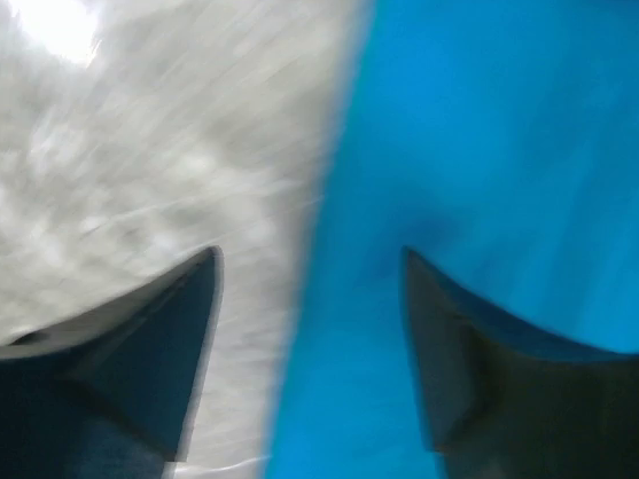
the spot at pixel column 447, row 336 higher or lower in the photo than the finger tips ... lower
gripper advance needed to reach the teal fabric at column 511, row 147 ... 6.5 cm
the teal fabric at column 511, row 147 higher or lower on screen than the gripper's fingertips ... higher
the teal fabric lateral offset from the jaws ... right: 8.7 cm
